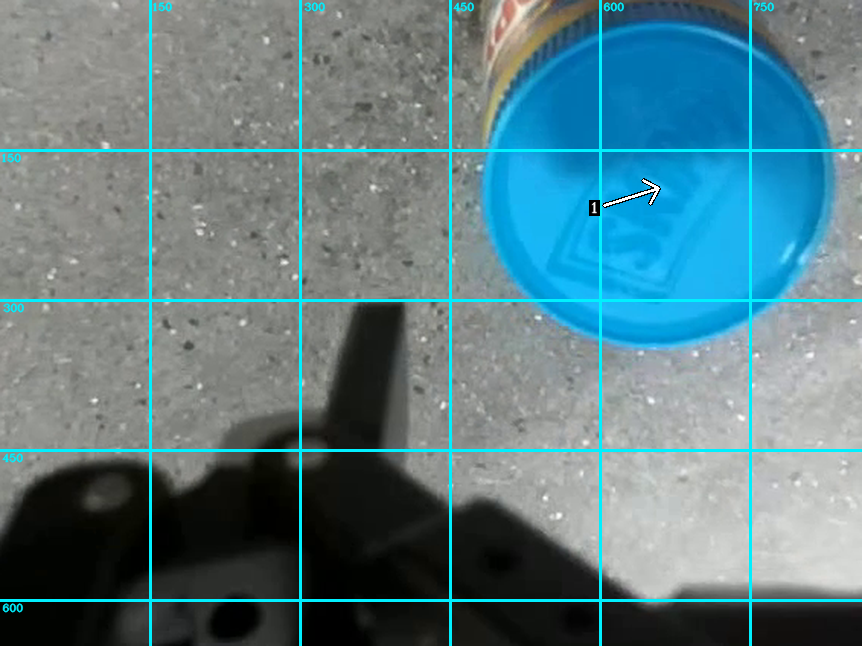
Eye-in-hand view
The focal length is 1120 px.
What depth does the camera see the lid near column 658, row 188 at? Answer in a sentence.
Seen from the camera, the lid near column 658, row 188 lies at a depth of 22.9 cm.
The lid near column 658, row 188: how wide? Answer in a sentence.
The lid near column 658, row 188 has a width of 7.2 cm.
